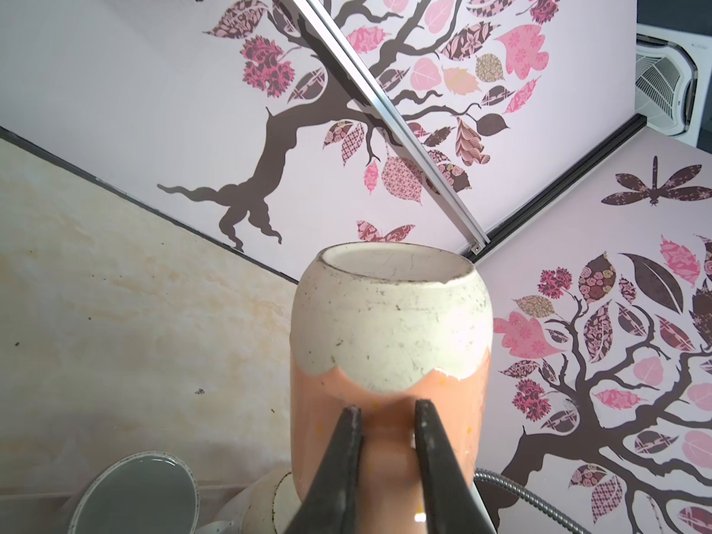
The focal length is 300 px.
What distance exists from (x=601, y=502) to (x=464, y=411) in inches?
29.19

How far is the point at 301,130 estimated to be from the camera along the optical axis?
58.4 cm

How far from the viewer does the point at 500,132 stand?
68.4 cm

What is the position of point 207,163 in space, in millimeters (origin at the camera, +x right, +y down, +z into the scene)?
(-272, -180, 575)

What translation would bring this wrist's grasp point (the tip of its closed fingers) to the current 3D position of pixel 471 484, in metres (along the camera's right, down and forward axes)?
(0.038, 0.034, 0.022)

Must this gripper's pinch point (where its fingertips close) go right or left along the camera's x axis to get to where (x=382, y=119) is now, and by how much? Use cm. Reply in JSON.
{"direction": "right", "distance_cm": 4.8}

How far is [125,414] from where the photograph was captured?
1.153 feet

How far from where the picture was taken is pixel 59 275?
1.274 ft

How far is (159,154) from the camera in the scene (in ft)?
1.780

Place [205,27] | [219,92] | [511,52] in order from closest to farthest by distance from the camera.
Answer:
[205,27] → [219,92] → [511,52]

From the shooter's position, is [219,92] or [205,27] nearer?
[205,27]

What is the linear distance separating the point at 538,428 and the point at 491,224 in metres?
0.521

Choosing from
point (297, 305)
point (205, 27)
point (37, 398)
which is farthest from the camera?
point (205, 27)

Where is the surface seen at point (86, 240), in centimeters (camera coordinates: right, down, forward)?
(-35.8, -3.4, 43.6)

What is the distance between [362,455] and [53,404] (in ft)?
1.221

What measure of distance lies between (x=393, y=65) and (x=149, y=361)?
0.580 metres

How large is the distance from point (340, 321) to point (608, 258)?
87.0cm

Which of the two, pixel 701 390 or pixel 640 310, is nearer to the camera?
pixel 701 390

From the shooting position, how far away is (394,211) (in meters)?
0.775

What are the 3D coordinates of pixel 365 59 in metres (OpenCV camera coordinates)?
(0.019, -0.348, 0.522)

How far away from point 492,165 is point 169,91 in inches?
27.57

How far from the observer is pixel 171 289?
19.20 inches

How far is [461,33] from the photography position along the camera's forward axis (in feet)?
1.731

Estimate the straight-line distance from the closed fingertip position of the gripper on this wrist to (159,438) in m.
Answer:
0.369

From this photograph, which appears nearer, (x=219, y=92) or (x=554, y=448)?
(x=219, y=92)

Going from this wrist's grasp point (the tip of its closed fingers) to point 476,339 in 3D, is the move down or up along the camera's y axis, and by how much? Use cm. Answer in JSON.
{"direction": "up", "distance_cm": 2.4}

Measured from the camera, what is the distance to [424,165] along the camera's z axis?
66.1cm
